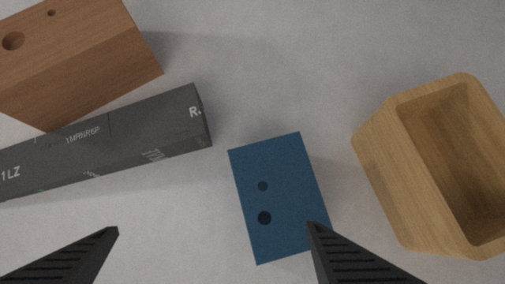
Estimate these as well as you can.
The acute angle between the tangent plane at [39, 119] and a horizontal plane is 90°.
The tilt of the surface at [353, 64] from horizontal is 0°.
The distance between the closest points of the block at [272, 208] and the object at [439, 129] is 4.8cm.
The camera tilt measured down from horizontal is 73°.
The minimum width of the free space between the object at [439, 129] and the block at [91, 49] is 16.7cm.
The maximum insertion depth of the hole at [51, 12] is 0.4cm.
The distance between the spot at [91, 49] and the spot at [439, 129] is 24.9cm.
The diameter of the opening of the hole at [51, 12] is 0.6cm.
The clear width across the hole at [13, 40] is 1.5cm.
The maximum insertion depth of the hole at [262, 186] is 0.4cm.
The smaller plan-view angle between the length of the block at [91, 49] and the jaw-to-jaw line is 30°.
